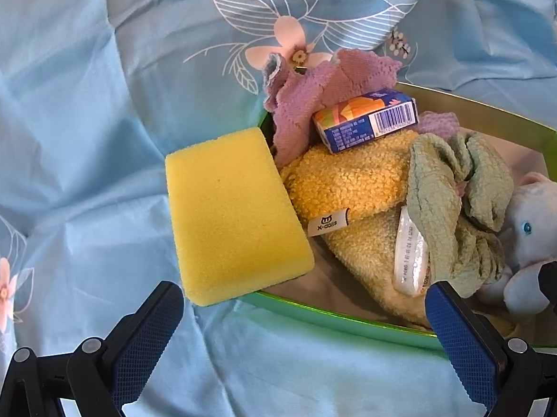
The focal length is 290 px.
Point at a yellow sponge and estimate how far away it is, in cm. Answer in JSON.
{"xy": [232, 214], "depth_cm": 13.9}
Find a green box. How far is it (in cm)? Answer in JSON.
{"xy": [346, 318], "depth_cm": 13.6}
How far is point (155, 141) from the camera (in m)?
0.24
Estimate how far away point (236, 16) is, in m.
0.19
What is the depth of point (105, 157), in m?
0.23
